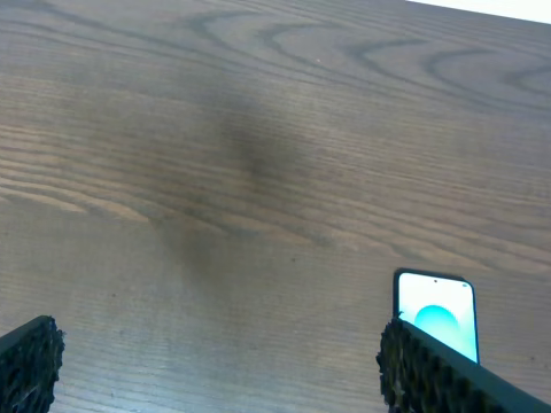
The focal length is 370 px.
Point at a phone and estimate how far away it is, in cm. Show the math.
Position in the image: (434, 302)
Endpoints: (393, 277), (476, 324)
Apparent size = √((476 - 393)² + (324 - 277)²) = 95 px
Actual size ≈ 8.5 cm
Distance = focal length · actual size / apparent size = 370 · 8.5 / 95 = 33.1 cm
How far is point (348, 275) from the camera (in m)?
0.36
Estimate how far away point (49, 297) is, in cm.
33.4
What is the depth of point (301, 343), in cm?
33.6
